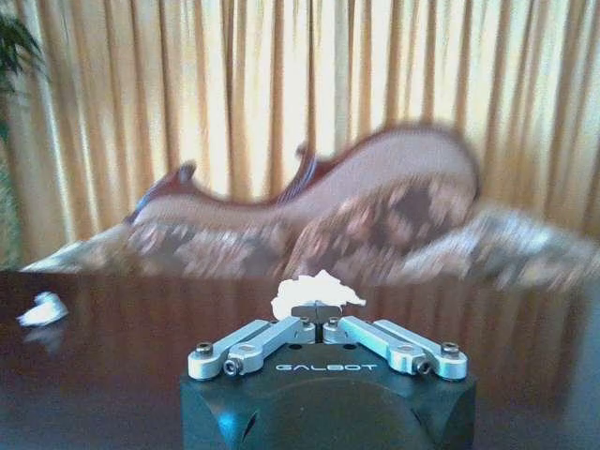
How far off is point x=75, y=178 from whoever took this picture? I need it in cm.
~237.0 centimetres
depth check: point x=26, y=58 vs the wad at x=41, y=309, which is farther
point x=26, y=58
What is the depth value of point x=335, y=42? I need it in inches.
~80.6 inches
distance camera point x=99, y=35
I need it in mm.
~2147 millimetres
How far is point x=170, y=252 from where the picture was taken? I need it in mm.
~1535 millimetres
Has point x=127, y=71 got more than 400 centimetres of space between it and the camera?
no
